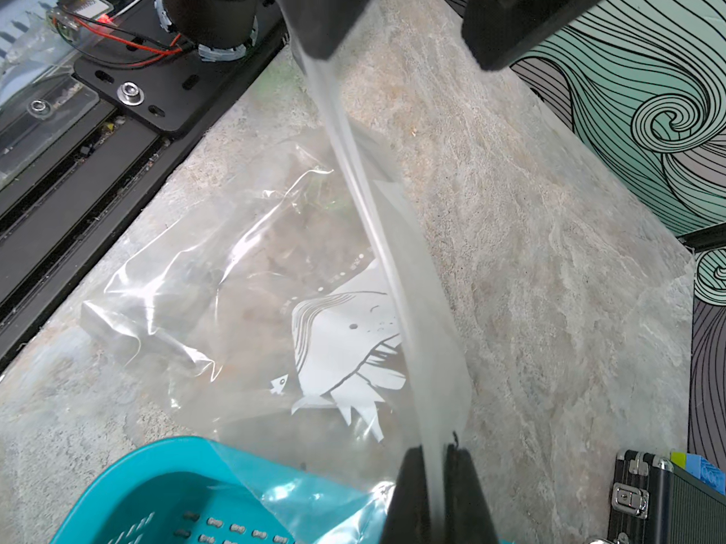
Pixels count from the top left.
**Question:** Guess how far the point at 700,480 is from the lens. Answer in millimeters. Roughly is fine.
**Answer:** 387

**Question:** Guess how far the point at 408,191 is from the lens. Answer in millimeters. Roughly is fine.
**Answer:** 399

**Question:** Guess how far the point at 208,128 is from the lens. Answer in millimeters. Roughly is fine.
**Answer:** 340

